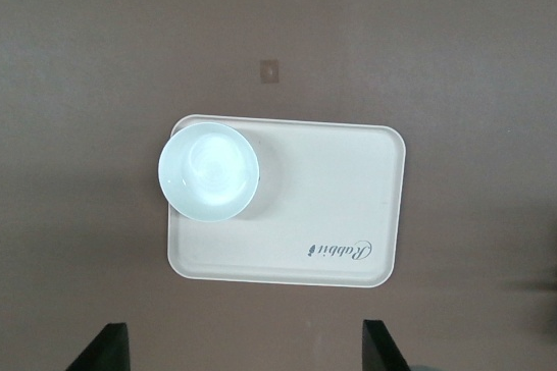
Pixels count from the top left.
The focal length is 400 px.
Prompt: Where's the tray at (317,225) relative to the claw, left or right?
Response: Right!

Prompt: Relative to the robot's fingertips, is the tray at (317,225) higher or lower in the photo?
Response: In the photo, the tray at (317,225) appears higher than the robot's fingertips.

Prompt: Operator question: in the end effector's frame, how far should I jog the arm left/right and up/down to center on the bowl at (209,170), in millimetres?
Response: It's 71 mm to the left and 43 mm up in the gripper's frame.

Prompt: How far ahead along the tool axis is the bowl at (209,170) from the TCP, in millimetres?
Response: About 347 mm, forward only.

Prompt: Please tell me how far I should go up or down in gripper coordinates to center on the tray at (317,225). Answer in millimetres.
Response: In the gripper's own frame, the vertical correction needed to align with the tray at (317,225) is 32 mm down.

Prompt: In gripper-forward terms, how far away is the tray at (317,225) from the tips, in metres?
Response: Roughly 0.369 m.

